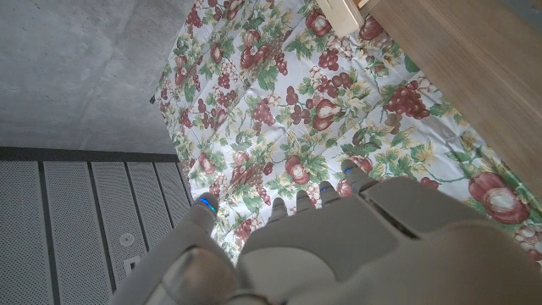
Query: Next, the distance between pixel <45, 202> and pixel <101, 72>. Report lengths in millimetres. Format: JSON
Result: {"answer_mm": 750}
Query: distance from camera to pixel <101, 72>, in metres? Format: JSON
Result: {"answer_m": 0.908}
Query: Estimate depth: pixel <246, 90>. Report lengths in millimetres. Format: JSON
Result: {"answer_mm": 691}
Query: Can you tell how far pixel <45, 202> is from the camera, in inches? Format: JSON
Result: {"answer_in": 41.0}
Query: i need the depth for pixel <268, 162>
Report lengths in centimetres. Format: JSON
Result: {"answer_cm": 65.5}
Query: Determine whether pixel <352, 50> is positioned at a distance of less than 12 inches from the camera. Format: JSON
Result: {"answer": false}
